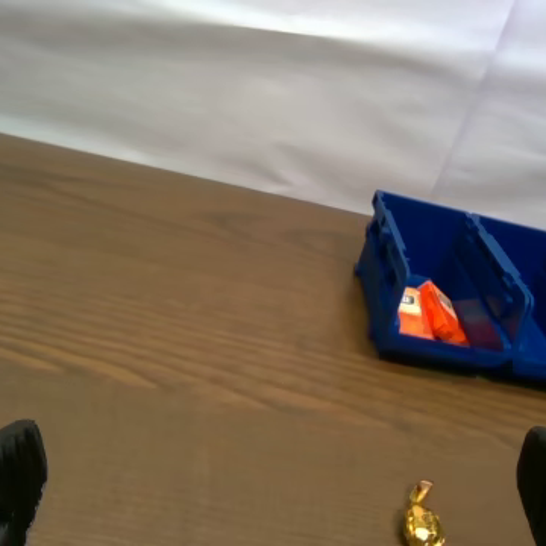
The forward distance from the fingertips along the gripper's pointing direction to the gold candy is 0.111 meters.
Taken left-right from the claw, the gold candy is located 0.075 meters right.
